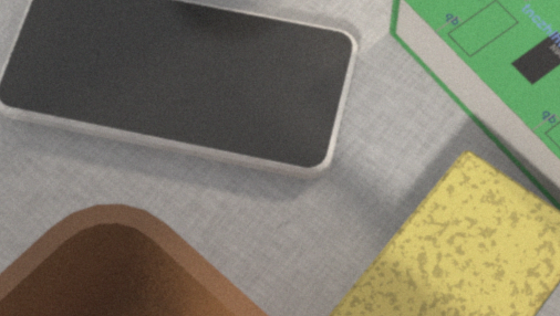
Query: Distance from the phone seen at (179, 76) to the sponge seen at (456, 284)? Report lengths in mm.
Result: 147 mm
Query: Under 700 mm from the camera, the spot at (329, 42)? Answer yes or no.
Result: Yes
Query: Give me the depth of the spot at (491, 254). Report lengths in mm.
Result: 448 mm
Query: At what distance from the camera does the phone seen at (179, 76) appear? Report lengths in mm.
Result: 502 mm
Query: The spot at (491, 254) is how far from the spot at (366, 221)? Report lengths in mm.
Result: 56 mm
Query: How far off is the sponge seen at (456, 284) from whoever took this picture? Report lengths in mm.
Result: 443 mm
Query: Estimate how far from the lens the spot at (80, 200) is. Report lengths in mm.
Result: 488 mm
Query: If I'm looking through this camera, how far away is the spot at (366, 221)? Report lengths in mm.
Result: 481 mm
